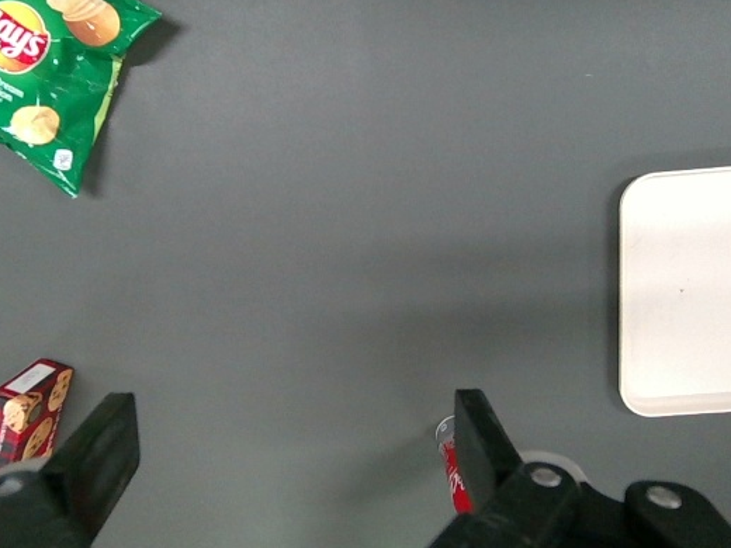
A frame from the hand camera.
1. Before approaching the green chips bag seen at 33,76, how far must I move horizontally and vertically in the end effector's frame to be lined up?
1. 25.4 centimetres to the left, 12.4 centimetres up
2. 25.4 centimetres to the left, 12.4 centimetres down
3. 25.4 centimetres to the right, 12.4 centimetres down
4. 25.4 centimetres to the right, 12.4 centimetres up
1. 25.4 centimetres to the left, 12.4 centimetres up
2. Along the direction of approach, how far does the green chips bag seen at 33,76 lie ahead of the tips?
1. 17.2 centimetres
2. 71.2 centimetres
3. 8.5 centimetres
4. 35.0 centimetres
4. 35.0 centimetres
